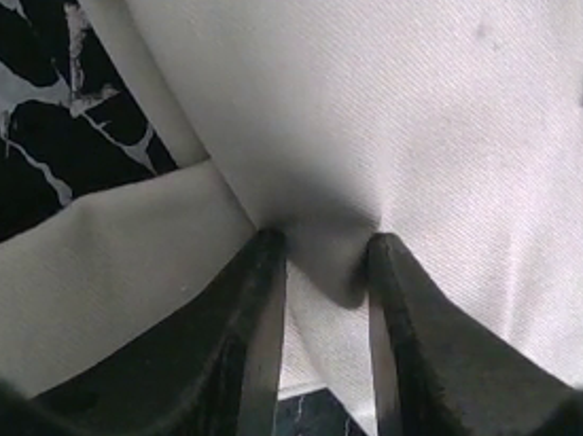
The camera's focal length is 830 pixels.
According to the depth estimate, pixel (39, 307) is 5.4 in from the camera.
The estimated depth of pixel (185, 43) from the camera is 4.8 in.
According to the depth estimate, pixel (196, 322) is 4.0 in from the camera.
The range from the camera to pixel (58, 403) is 3.0 in.
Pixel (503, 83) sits 5.6 in from the camera.
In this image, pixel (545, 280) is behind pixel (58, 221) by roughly 1.5 in.
